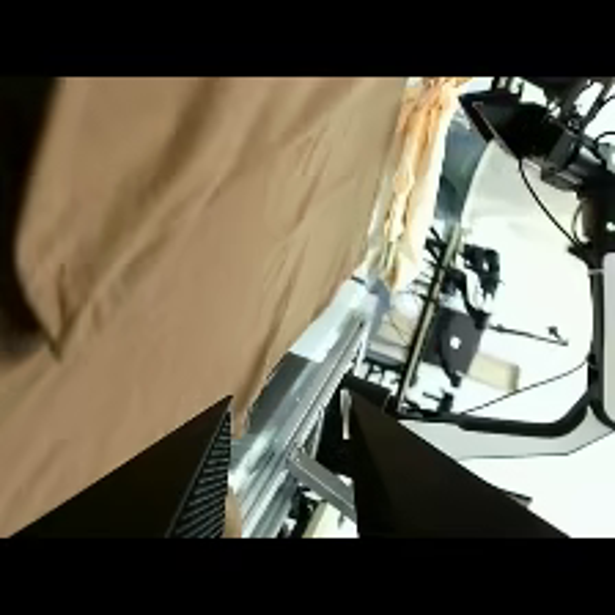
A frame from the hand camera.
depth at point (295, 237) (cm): 50.2
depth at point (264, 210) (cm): 41.3
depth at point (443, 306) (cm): 329.2
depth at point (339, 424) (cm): 89.9
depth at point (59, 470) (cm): 28.3
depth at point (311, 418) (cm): 83.1
